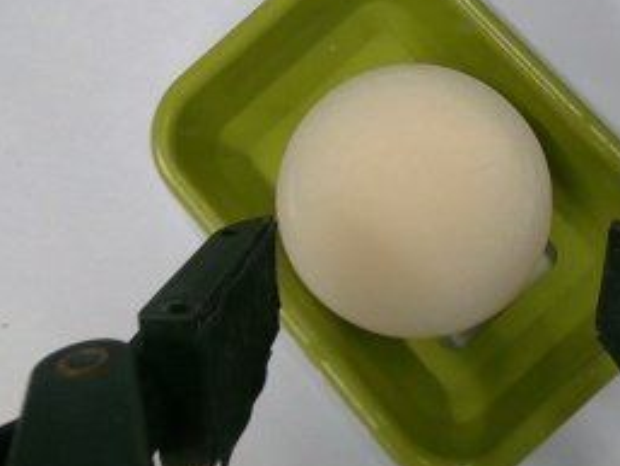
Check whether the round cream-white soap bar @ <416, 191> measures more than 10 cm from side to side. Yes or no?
No
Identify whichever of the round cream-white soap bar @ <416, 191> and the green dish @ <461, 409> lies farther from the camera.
The green dish
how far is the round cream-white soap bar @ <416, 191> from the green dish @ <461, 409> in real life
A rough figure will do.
7 cm
